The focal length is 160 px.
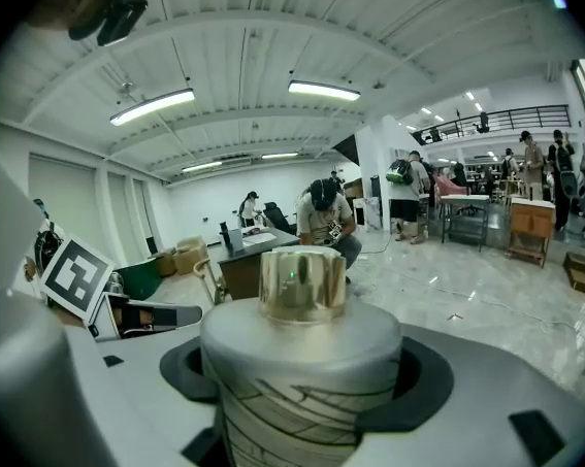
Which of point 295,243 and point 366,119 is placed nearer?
point 295,243

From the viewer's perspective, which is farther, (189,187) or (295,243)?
(189,187)

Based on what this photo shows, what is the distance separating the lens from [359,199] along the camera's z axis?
343.8cm

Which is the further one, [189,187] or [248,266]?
[189,187]

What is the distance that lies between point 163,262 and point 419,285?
4.422m

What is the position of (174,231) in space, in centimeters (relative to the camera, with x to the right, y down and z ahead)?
(-399.1, -10.6, 464.4)

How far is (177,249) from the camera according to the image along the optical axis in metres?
2.992

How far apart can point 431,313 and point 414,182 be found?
199.5cm

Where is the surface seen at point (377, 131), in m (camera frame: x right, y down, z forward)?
(1.885, -2.360, 2.923)

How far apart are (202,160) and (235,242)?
4.458 meters

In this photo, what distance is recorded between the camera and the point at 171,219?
14.964 feet

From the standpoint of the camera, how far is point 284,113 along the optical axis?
8.751 ft

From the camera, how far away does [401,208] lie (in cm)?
226.4

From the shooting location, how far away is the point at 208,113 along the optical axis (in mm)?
2270

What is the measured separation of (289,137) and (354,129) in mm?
1830

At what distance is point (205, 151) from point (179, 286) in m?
3.486

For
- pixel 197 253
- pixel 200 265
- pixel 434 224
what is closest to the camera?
pixel 200 265

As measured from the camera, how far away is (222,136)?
10.774 feet

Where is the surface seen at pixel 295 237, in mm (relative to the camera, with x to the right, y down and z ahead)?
(19, 25, 969)

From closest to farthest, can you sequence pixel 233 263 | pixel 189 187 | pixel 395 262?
pixel 233 263 < pixel 395 262 < pixel 189 187

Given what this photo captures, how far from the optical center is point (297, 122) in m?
3.325

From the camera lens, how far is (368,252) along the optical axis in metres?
2.318

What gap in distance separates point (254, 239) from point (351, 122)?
13.223 feet
